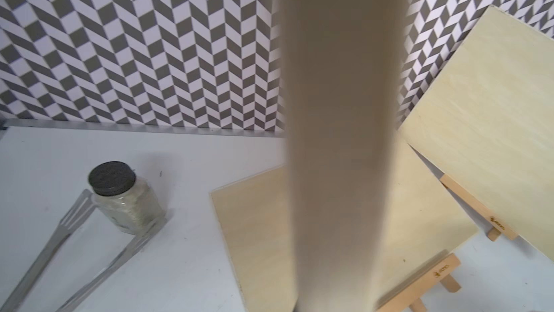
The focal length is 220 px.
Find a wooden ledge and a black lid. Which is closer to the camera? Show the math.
Wooden ledge: pixel (418, 283), depth ≈ 35.3 cm
Black lid: pixel (112, 177), depth ≈ 30.0 cm
Depths: 30.0 < 35.3
Closer to the camera: black lid
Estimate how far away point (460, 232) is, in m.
0.434
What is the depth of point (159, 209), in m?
0.373
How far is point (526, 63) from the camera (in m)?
0.445
